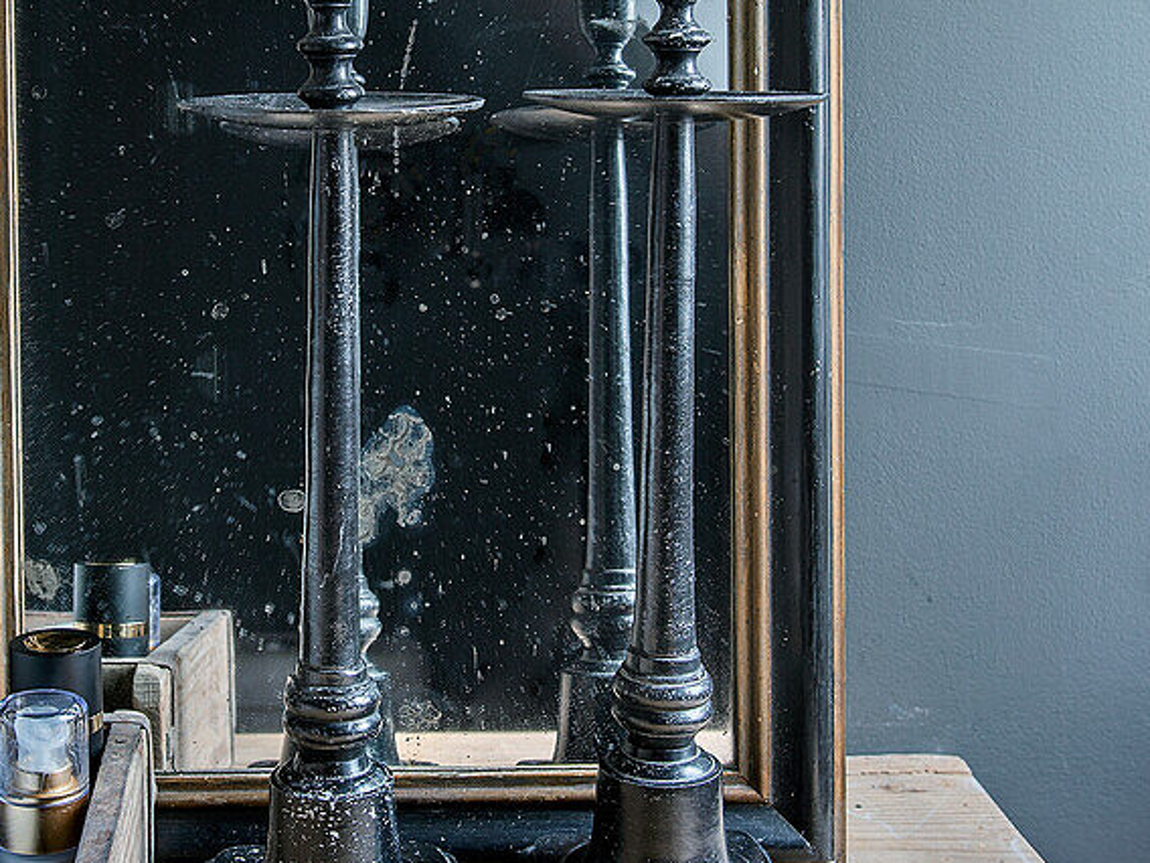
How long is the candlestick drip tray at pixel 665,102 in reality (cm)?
9.6 cm.

